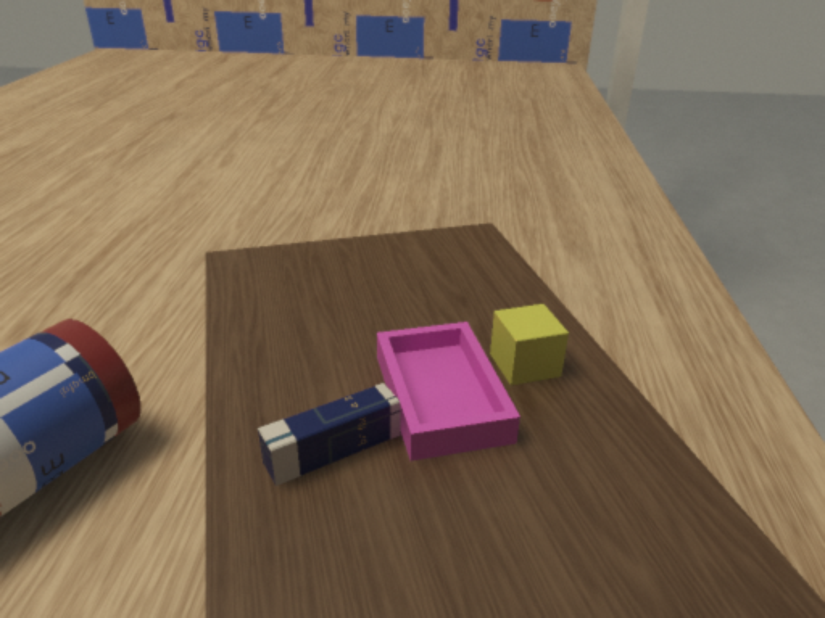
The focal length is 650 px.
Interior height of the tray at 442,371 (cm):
1.4 cm
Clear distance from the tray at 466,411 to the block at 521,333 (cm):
1.3 cm
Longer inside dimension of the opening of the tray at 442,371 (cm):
8.3 cm
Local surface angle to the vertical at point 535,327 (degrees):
90°
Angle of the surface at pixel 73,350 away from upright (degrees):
66°
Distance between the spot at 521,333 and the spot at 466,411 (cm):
5.9 cm
